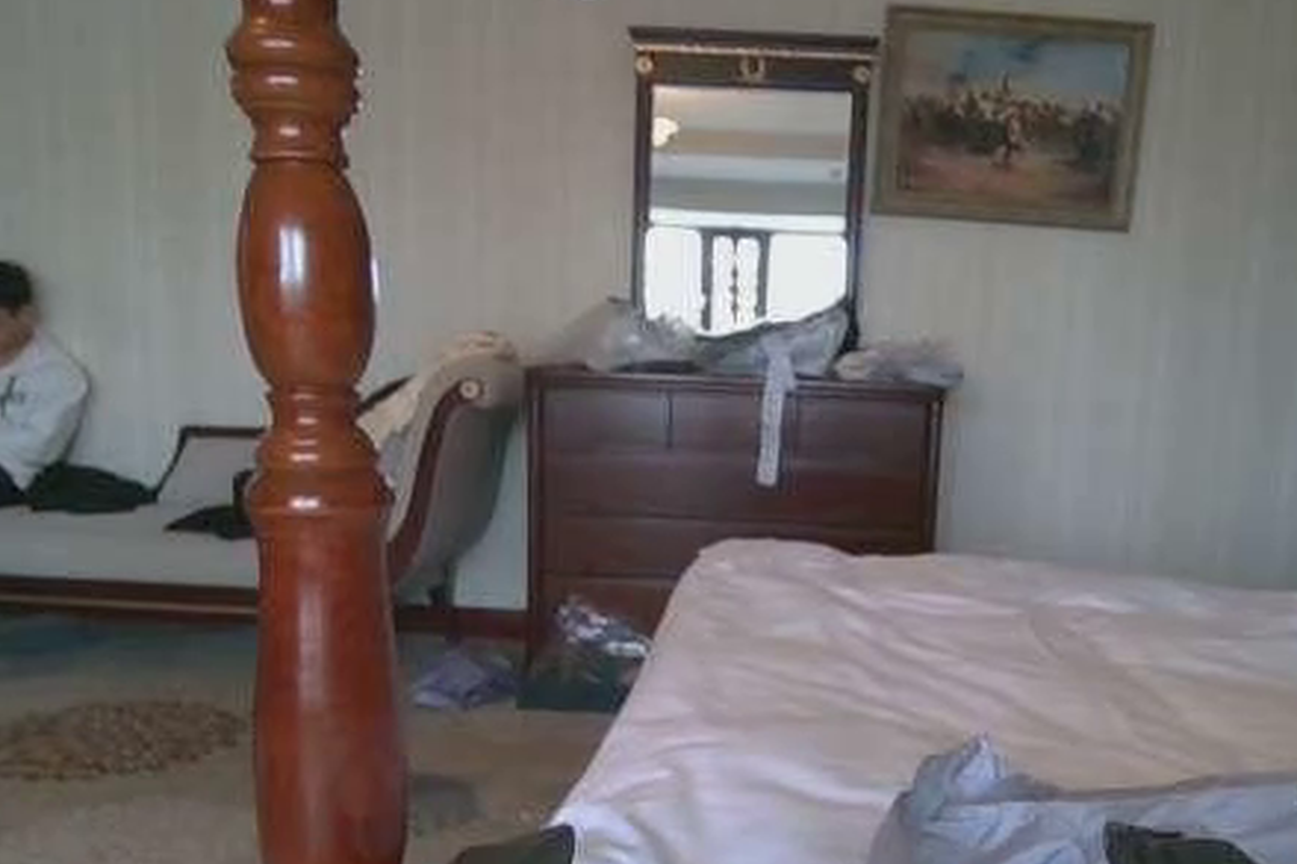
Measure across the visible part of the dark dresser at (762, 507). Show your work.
Actual size ≈ 116.0 cm
Edges: (529, 507), (935, 507)
Apparent size = 935 − 529 = 406 px
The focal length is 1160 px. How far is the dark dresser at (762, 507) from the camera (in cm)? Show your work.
Distance = focal length × actual size ÷ apparent size = 1160 × 116.0 ÷ 406 = 331.4 cm
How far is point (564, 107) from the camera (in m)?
3.597
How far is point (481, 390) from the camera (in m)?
3.028
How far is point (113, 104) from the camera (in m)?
3.608
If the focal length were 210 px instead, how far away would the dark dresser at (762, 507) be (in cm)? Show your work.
Distance = focal length × actual size ÷ apparent size = 210 × 116.0 ÷ 406 = 60.0 cm
